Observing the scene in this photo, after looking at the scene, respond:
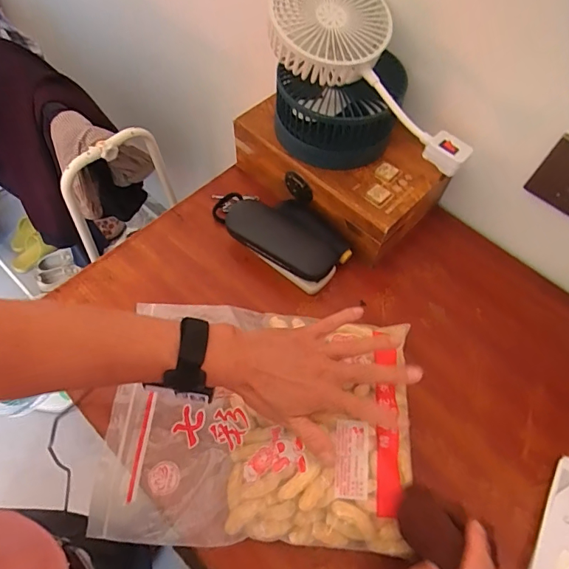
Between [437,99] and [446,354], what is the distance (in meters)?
0.34

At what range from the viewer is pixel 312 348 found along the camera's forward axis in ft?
1.44

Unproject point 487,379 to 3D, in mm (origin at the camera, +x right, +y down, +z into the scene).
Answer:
(246, 115, 536)

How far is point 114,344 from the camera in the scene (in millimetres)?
351

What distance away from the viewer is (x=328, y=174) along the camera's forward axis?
0.57 metres

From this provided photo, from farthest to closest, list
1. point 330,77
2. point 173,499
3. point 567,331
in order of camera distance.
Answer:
point 567,331 > point 330,77 > point 173,499

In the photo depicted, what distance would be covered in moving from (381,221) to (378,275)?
0.306 feet

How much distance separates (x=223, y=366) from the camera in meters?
0.39

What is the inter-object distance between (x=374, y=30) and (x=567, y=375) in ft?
1.57

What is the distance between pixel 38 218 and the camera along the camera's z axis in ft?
3.39

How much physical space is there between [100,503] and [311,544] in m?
0.22

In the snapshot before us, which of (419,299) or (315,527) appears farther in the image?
(419,299)

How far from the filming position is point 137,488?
17.85 inches

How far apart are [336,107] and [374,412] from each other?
0.36 metres

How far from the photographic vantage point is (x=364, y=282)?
0.59 meters

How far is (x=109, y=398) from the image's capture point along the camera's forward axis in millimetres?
497

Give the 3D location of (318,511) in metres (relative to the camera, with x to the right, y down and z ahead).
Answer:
(0.033, 0.223, 0.434)

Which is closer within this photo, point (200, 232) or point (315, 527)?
point (315, 527)

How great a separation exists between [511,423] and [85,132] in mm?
765

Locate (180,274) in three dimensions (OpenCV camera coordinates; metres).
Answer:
(-0.143, -0.014, 0.599)

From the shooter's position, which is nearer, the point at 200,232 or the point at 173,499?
the point at 173,499

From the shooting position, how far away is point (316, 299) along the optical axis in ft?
1.91

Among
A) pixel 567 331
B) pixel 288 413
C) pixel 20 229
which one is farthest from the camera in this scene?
pixel 20 229
